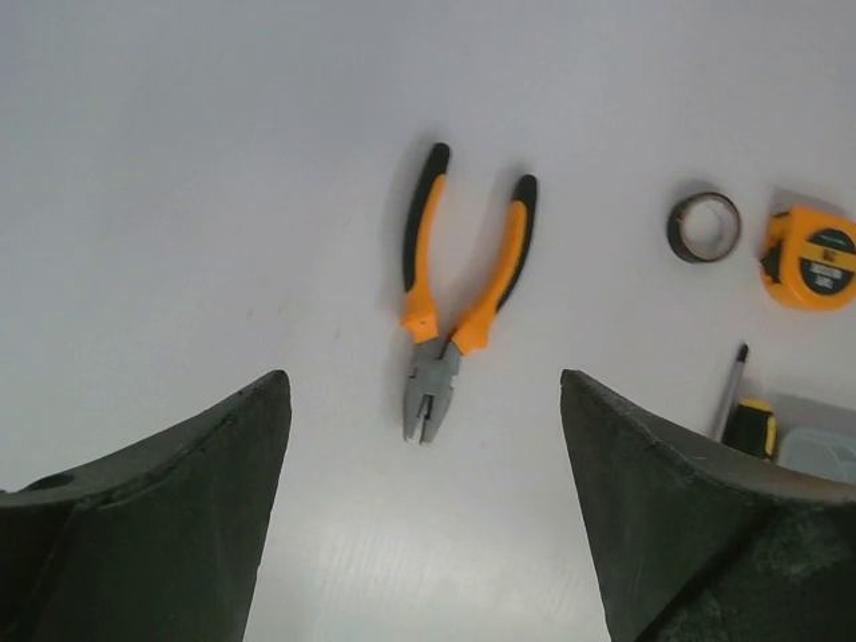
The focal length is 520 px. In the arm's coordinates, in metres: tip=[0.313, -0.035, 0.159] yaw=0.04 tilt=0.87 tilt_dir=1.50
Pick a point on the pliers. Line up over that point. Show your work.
Pliers: pixel (438, 355)
Where the gripper would land: (393, 351)
Offset right in the picture ≈ 0.024 m
Offset up in the picture ≈ -0.002 m
Picture right, in the arm's axes = (cos(yaw), sin(yaw)) = (cos(0.04), sin(0.04)) = (0.999, 0.040)
Picture up, in the arm's axes = (-sin(yaw), cos(yaw)) = (-0.040, 0.999)
Move = offset right * picture right + offset up * picture up = 0.024 * (0.999, 0.040) + (-0.002) * (-0.040, 0.999) = (0.024, -0.001) m
New position = tip + move = (0.313, -0.035) + (0.024, -0.001) = (0.337, -0.036) m
Length of the move = sqrt(0.024^2 + (-0.001)^2) = 0.024 m
Lined up to begin with (within 0.02 m)? 0.024 >= 0.02, so no
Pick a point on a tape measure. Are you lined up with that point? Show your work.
Tape measure: pixel (809, 248)
Where the gripper would land: (393, 351)
Offset right in the picture ≈ 0.246 m
Offset up in the picture ≈ 0.059 m
Picture right, in the arm's axes = (cos(yaw), sin(yaw)) = (cos(0.04), sin(0.04)) = (0.999, 0.040)
Picture up, in the arm's axes = (-sin(yaw), cos(yaw)) = (-0.040, 0.999)
Move = offset right * picture right + offset up * picture up = 0.246 * (0.999, 0.040) + 0.059 * (-0.040, 0.999) = (0.243, 0.069) m
New position = tip + move = (0.313, -0.035) + (0.243, 0.069) = (0.556, 0.034) m
Length of the move = sqrt(0.243^2 + 0.069^2) = 0.253 m
Lined up (within 0.02 m)? 0.253 >= 0.02, so no
